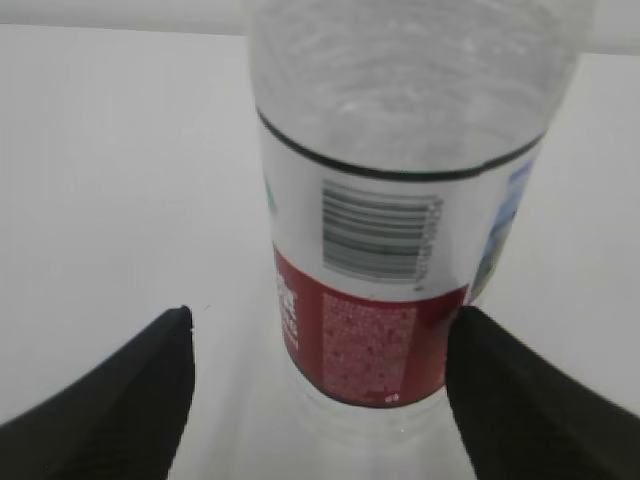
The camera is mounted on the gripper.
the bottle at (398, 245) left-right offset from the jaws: Right by 1.6 centimeters.
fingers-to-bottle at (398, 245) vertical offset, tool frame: Up by 2.9 centimeters.
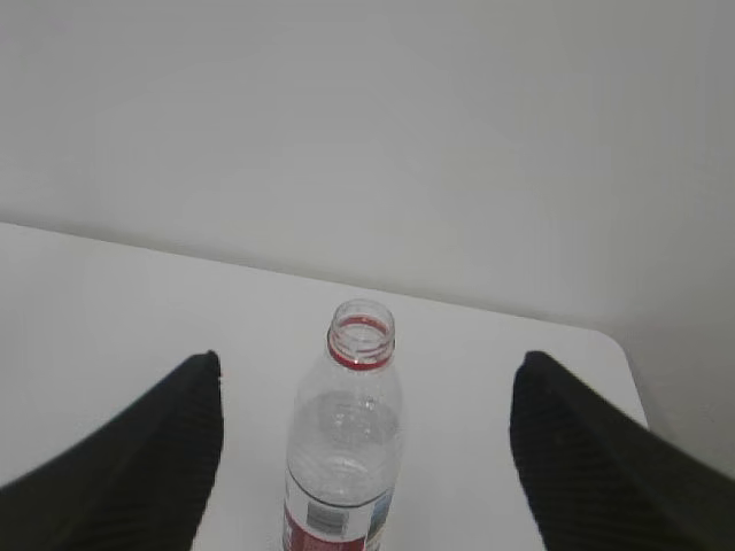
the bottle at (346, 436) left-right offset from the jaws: Left by 0.7 centimeters.
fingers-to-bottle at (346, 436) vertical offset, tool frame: Down by 12.8 centimeters.
